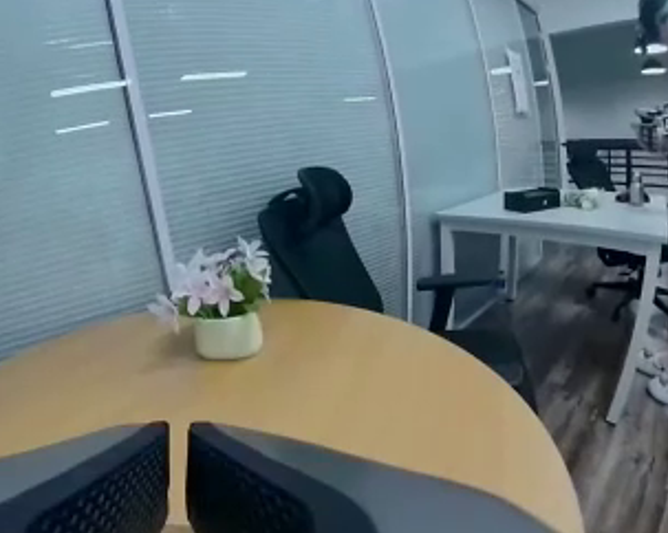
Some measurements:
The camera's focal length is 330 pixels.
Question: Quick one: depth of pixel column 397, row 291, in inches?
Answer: 63.1 in

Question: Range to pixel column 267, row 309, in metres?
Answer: 0.763 m

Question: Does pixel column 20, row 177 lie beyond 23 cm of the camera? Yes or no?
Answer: yes

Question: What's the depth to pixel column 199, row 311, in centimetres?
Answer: 53.6 cm

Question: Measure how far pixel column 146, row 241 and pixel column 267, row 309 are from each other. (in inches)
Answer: 15.6 in

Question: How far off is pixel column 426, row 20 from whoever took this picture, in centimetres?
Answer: 156.4 cm

